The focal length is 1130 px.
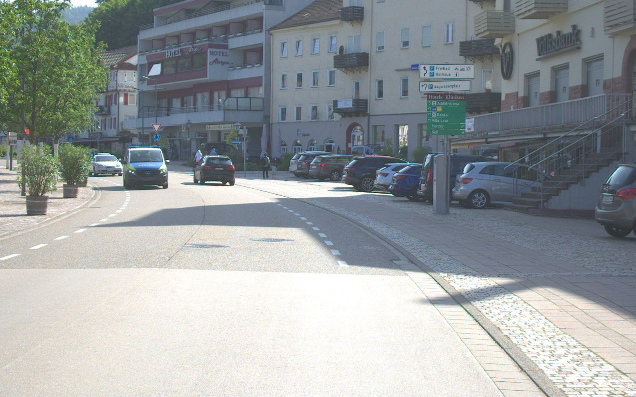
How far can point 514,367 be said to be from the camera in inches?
359

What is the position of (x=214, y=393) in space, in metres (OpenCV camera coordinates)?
(-0.69, 1.34, 7.72)

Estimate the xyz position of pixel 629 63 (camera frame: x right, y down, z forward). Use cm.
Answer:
(1126, -467, 4068)

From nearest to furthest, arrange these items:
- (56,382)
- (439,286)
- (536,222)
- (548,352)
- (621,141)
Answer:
(56,382), (548,352), (439,286), (536,222), (621,141)

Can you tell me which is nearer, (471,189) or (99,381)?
(99,381)

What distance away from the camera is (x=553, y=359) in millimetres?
9479

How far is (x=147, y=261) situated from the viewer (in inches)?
656

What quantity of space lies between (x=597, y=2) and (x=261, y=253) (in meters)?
29.4

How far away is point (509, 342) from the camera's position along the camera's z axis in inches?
400

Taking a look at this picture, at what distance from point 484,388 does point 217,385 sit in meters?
1.89

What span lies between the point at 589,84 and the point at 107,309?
120 feet

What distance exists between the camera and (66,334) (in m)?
9.82

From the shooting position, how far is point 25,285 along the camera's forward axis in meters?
13.8

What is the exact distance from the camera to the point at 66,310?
449 inches

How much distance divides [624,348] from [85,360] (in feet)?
15.2

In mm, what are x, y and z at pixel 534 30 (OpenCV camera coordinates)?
(10164, -7562, 52766)

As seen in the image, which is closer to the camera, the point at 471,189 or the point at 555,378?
the point at 555,378

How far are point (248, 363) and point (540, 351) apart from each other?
8.60ft

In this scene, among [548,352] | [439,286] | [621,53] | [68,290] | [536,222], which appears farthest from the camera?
[621,53]

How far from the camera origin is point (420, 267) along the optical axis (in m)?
17.3

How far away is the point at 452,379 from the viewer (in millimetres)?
8468

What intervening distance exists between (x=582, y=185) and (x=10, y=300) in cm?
2348

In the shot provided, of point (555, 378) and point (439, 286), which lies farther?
point (439, 286)
